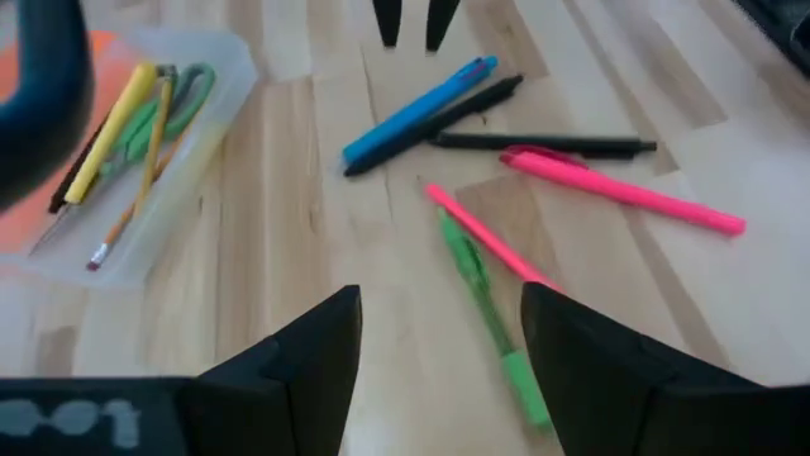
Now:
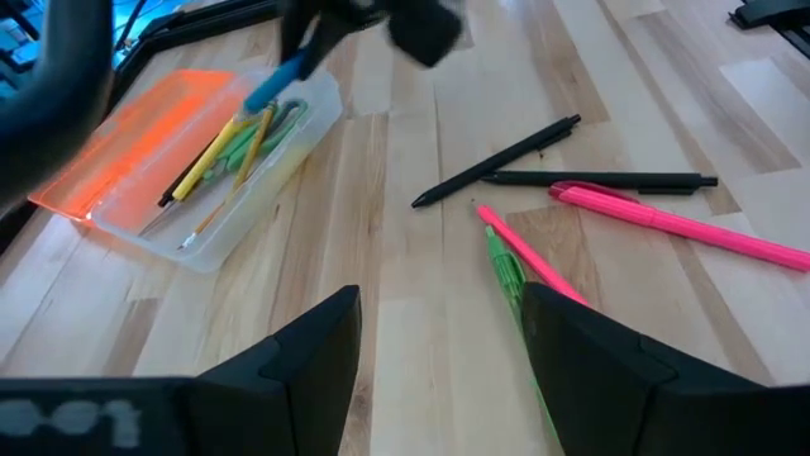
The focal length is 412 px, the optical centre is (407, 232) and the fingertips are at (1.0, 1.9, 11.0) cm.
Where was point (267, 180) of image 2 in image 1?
[186, 170]
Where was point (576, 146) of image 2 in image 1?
[518, 107]
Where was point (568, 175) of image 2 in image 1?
[514, 140]
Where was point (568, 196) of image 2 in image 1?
[518, 163]
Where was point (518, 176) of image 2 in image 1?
[462, 141]
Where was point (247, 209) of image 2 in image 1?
[167, 208]
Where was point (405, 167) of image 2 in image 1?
[339, 140]
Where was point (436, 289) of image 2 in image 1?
[395, 279]
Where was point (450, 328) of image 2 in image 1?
[414, 322]
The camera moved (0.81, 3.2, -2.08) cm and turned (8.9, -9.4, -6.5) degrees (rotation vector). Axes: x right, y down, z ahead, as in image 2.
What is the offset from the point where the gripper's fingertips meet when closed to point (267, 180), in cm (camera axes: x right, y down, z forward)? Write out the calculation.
In image 1: (186, 170)
Lens distortion: small
With the camera's turn undone = (186, 170) rotated by (-8.9, 9.4, 6.5) degrees = (273, 218)
Disparity in y = 218 − 180 = 38 px
Pixels from centre = 218 − 232 = -14 px
Depth = (focal length × move down − pixels from centre × move ahead) ÷ disparity = (412 × 3.2 − (-14) × (-2.08)) ÷ 38 = (1318.4 − 29.12) ÷ 38 = 1289.28 ÷ 38 = 33.9 cm
Right of the camera = (x − centre x) × depth ÷ focal length = (267 − 407) × 33.9 ÷ 412 = -11.5 cm
Down from the camera = (y − centre y) × depth ÷ focal length = (180 − 232) × 33.9 ÷ 412 = -4.3 cm
Offset = (right, down, depth) − fingertips = (-11.5, -4.3, 33.9) − (1.0, 1.9, 11.0) = (-12.5, -6.2, 22.9) cm
Between the fingers? no
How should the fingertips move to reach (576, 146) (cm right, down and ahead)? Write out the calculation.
In image 1: (518, 107)
Lens distortion: small
With the camera's turn undone = (518, 107) rotated by (-8.9, 9.4, 6.5) degrees = (600, 186)
Disparity in y = 186 − 146 = 40 px
Pixels from centre = 186 − 232 = -46 px
Depth = (focal length × move down − pixels from centre × move ahead) ÷ disparity = (412 × 3.2 − (-46) × (-2.08)) ÷ 40 = (1318.4 − 95.68) ÷ 40 = 1222.72 ÷ 40 = 30.6 cm
Right of the camera = (x − centre x) × depth ÷ focal length = (576 − 407) × 30.6 ÷ 412 = 12.6 cm
Down from the camera = (y − centre y) × depth ÷ focal length = (146 − 232) × 30.6 ÷ 412 = -6.4 cm
Offset = (right, down, depth) − fingertips = (12.6, -6.4, 30.6) − (1.0, 1.9, 11.0) = (11.6, -8.3, 19.6) cm
Between the fingers? no
